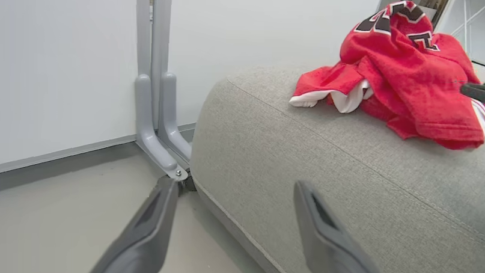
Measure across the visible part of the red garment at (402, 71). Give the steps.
Real span ≈ 13.9 cm
Edge pixels: (387, 123), (421, 11)
Span in pixels = √((421 − 387)² + (123 − 11)²) = 117 px
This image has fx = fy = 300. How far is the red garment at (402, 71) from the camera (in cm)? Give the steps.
Distance from the camera = focal length × real span / span in pixels = 300 × 13.9 / 117 = 35.6 cm
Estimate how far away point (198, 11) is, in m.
0.693
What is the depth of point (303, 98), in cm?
40.6
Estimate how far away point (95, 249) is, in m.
0.563
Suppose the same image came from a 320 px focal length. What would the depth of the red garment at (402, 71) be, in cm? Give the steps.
Distance from the camera = focal length × real span / span in pixels = 320 × 13.9 / 117 = 38.0 cm
